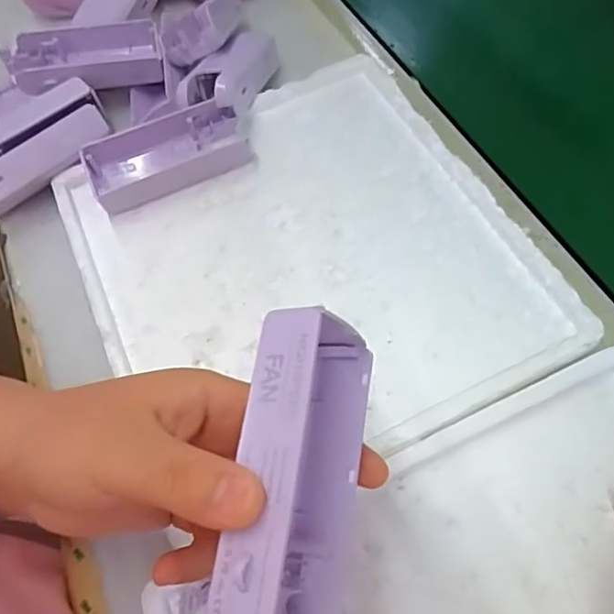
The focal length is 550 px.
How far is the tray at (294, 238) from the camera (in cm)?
34.5
